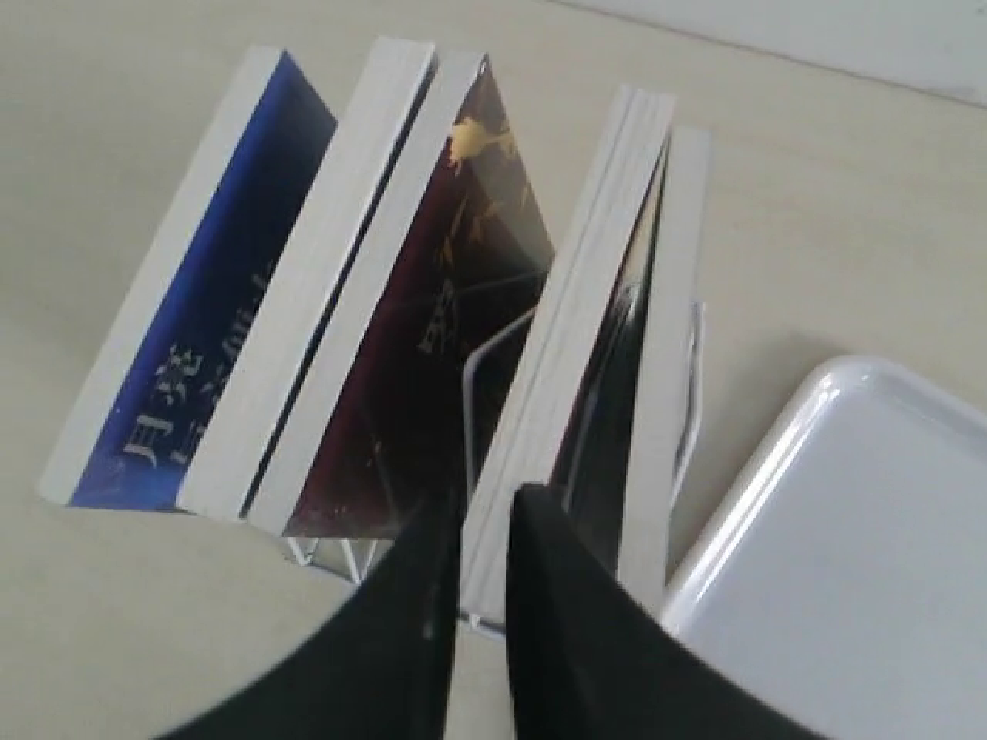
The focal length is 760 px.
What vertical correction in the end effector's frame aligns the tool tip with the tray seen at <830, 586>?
down 15.7 cm
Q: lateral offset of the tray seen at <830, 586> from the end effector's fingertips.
right 15.7 cm
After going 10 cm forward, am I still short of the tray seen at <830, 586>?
yes
